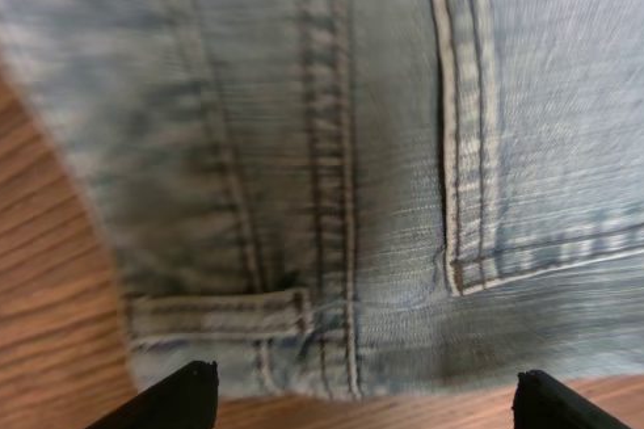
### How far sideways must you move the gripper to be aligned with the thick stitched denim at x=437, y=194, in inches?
right by 0.7

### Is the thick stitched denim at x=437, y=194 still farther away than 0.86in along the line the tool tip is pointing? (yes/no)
Yes

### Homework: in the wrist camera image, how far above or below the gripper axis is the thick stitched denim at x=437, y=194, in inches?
up by 1.3

